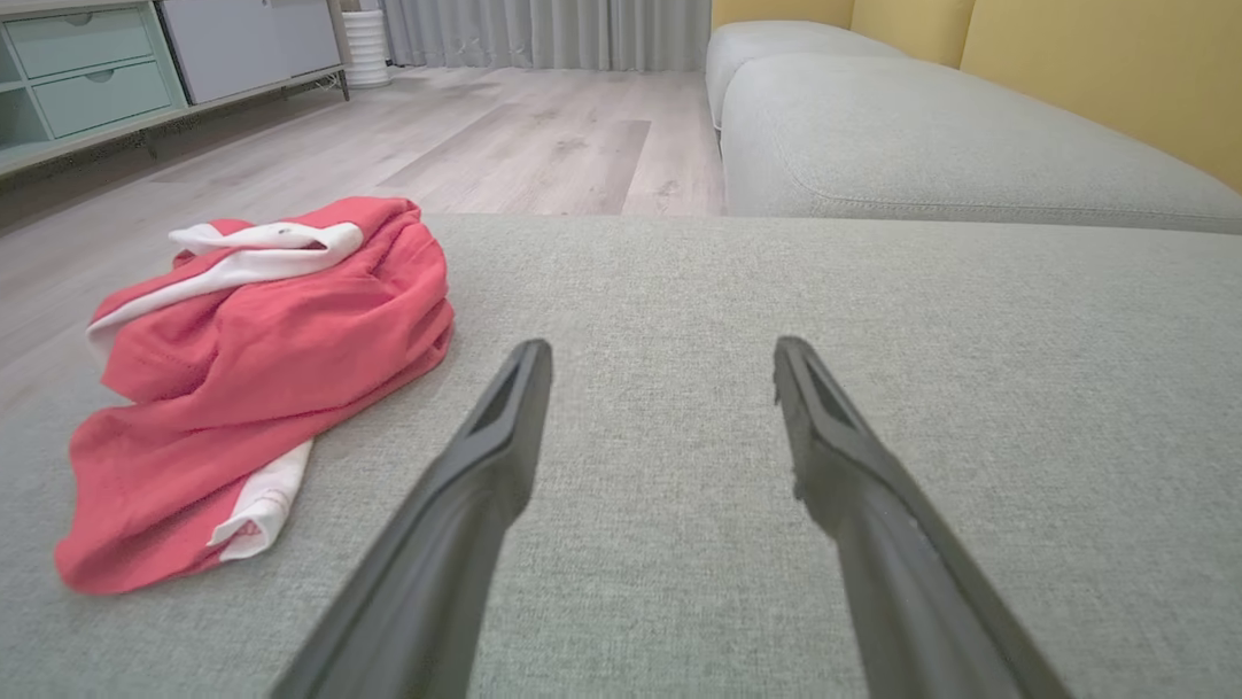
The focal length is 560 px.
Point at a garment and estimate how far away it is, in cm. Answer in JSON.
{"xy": [254, 344], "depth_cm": 19.9}
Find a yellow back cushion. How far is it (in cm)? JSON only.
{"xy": [1193, 23], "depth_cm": 74.6}
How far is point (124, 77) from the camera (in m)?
1.529
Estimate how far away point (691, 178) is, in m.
1.665
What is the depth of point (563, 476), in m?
0.202
